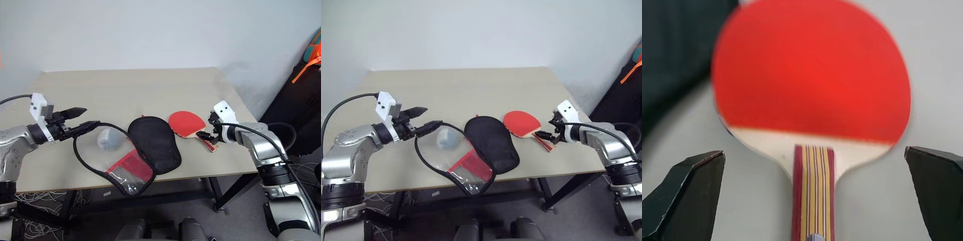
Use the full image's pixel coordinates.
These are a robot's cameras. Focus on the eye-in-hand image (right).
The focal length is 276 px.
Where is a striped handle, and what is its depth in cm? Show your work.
Location: (812, 223)
Edge pixels: (792, 219), (833, 218)
Size in the image = √((833 − 792)² + (219 − 218)²) = 41 px
Physical size ≈ 2.4 cm
Distance from the camera = focal length × physical size / size in the image = 276 × 2.4 / 41 = 16.2 cm
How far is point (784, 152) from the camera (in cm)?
18.2
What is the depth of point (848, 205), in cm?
17.3
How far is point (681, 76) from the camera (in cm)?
20.2
